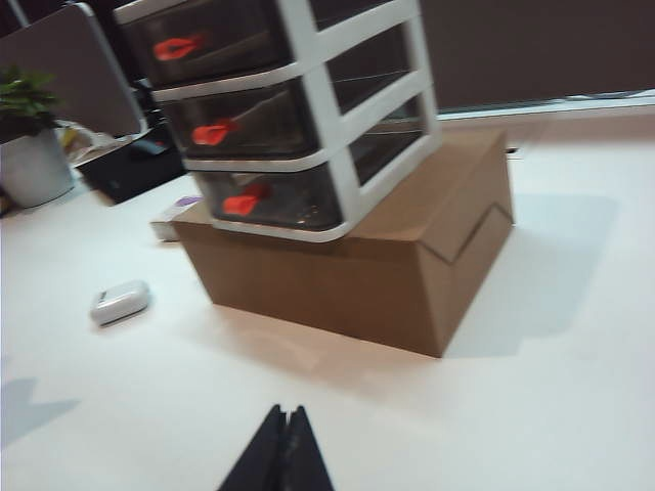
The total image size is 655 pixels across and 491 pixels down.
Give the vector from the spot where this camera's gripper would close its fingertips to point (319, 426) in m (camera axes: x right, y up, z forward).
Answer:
(0.001, -0.074, 0.189)

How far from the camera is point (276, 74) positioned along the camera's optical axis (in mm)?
243

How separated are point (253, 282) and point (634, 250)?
29.0 cm

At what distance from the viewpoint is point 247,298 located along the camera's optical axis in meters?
0.40

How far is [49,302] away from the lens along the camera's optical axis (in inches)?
21.33

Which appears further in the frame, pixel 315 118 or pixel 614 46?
pixel 614 46

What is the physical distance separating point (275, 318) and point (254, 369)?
0.06m

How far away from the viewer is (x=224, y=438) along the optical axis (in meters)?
0.30

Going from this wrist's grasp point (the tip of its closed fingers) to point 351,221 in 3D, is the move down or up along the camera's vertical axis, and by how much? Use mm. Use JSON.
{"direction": "up", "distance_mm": 52}

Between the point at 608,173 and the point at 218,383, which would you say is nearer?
the point at 218,383

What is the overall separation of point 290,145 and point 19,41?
1.43 meters

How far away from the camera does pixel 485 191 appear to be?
0.35 metres

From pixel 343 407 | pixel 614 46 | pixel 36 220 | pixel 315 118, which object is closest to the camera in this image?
pixel 315 118

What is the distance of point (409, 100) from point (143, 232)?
45.2cm

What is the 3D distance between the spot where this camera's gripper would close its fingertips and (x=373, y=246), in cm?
19.2

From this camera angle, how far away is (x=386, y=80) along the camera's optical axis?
328 millimetres

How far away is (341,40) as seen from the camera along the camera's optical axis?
26.9 cm

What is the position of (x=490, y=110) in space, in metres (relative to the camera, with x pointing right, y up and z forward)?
(0.227, 0.192, 0.673)

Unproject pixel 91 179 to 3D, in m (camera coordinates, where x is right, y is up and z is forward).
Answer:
(-0.474, 0.127, 0.917)

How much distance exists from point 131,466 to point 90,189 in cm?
77.6

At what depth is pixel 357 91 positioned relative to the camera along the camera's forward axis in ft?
1.01

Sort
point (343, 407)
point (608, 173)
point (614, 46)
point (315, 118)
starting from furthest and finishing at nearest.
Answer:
point (614, 46)
point (608, 173)
point (343, 407)
point (315, 118)

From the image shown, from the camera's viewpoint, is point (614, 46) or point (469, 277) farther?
point (614, 46)

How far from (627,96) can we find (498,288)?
0.39 m

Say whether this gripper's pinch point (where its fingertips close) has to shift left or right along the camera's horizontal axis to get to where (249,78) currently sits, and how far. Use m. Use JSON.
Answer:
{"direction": "left", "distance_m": 0.036}

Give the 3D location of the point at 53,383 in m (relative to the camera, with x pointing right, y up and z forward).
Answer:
(-0.240, -0.119, 0.401)

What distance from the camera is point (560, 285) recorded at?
1.095ft
